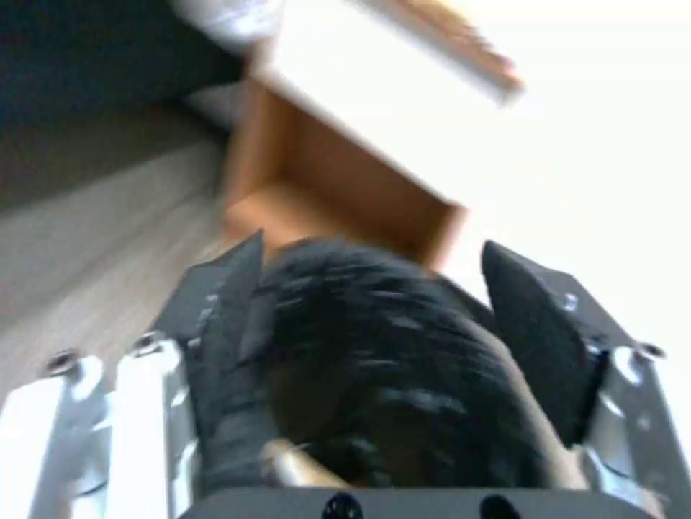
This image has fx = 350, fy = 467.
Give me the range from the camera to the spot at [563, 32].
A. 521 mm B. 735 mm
B

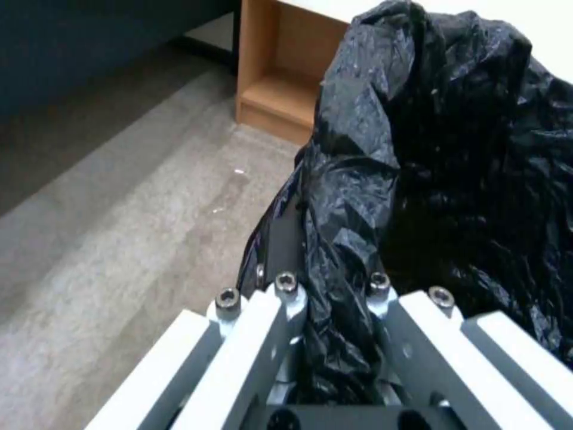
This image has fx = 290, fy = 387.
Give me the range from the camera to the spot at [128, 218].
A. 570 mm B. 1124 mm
A

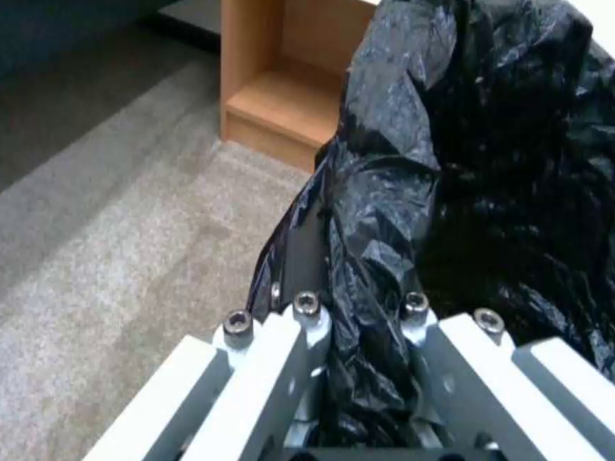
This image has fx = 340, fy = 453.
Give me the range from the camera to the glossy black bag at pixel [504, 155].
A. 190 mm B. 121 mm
A

